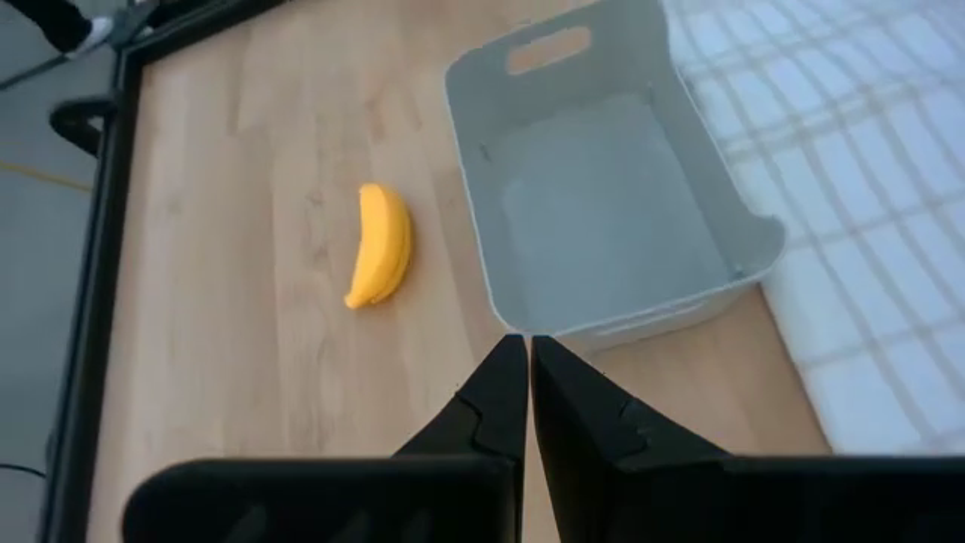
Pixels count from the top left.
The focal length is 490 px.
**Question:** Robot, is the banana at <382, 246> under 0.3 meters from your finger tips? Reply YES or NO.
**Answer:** YES

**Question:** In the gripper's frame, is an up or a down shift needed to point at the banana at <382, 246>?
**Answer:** down

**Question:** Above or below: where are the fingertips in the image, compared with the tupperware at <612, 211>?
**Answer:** below

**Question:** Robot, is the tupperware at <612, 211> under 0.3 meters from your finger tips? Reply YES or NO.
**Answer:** YES

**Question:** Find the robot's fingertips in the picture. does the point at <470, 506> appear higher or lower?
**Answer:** lower

